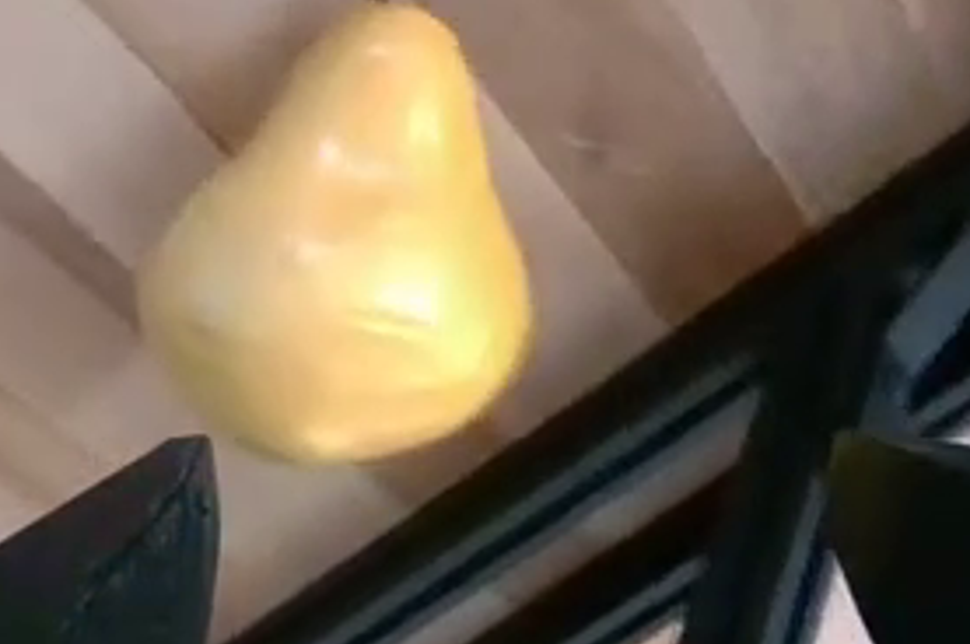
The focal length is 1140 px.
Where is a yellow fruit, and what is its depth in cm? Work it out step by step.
Pixel: (337, 320)
Edges: (235, 436), (478, 125)
Size in pixels = sqrt((478 - 235)^2 + (436 - 125)^2) = 395 px
Actual size: about 7.8 cm
Distance = focal length * actual size / size in pixels = 1140 * 7.8 / 395 = 22.5 cm
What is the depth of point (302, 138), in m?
0.217
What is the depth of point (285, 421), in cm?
22.0
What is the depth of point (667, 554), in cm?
33.1
